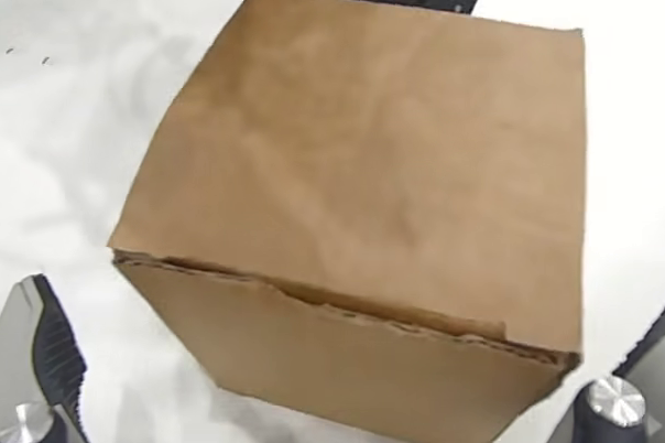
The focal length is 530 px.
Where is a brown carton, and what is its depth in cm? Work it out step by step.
Pixel: (352, 217)
Endpoints: (132, 186), (580, 252)
Span in pixels = √((580 − 132)² + (252 − 186)²) = 453 px
Actual span ≈ 7.9 cm
Depth = focal length × actual span ÷ span in pixels = 530 × 7.9 ÷ 453 = 9.2 cm
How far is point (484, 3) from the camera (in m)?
0.25
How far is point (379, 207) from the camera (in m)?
0.09
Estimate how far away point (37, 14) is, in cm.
27.0
